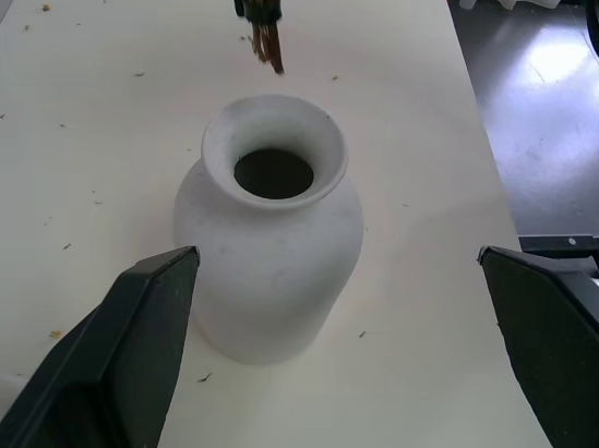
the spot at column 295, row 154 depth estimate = 6.1 inches.
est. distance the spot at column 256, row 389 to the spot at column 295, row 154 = 5.6 inches.
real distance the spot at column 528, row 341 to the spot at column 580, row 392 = 0.7 inches.
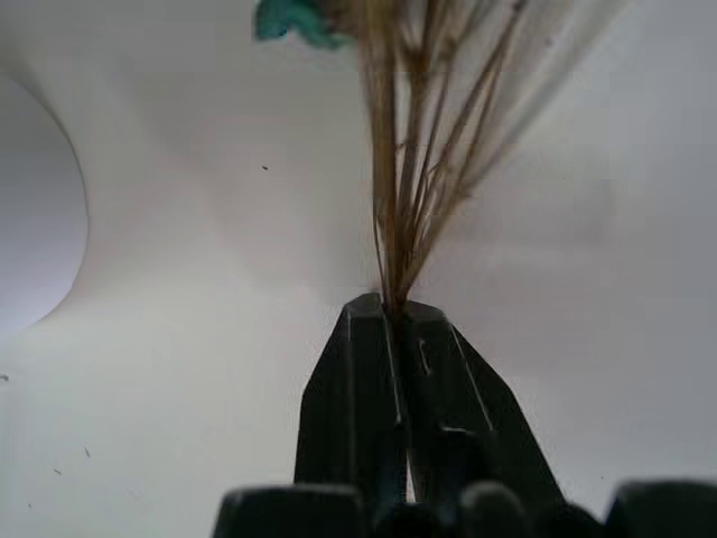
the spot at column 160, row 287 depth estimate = 5.2 inches.
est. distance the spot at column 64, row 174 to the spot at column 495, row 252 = 4.7 inches.
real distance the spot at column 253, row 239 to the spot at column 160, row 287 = 1.4 inches.
